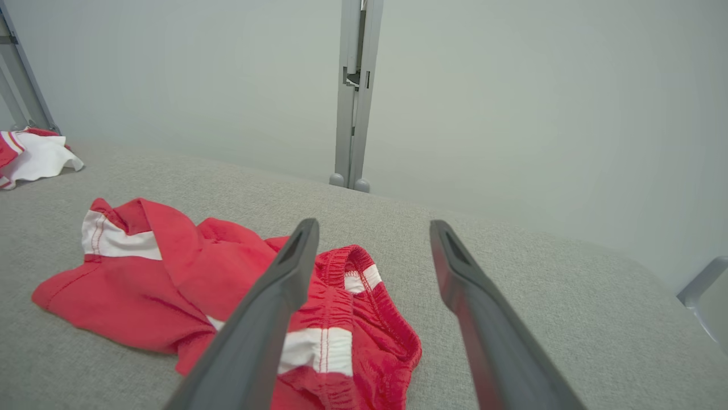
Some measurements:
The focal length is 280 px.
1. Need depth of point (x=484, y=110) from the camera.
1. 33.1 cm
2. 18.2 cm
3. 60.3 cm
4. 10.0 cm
3. 60.3 cm
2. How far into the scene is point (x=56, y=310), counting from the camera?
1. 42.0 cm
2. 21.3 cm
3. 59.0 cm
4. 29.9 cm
2. 21.3 cm
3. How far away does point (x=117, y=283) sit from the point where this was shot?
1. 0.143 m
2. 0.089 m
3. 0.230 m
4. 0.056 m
3. 0.230 m
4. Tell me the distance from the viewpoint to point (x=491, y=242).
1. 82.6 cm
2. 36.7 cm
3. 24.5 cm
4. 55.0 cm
2. 36.7 cm
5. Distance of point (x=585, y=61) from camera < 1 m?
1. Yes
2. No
1. Yes
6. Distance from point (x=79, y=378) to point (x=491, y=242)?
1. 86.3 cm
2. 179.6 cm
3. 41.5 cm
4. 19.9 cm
3. 41.5 cm
